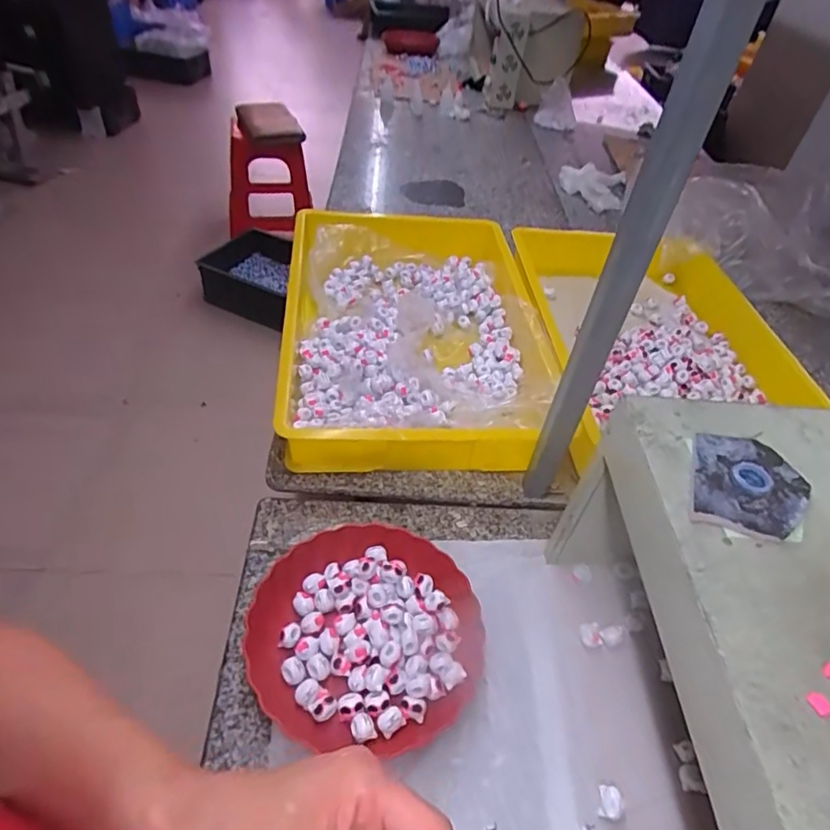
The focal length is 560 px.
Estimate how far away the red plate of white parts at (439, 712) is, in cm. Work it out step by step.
Edge pixels: (242, 641), (485, 641)
Actual span ≈ 26.7 cm
Apparent span = 485 - 242 = 243 px
Distance = focal length × actual span / apparent span = 560 × 26.7 / 243 = 61.5 cm
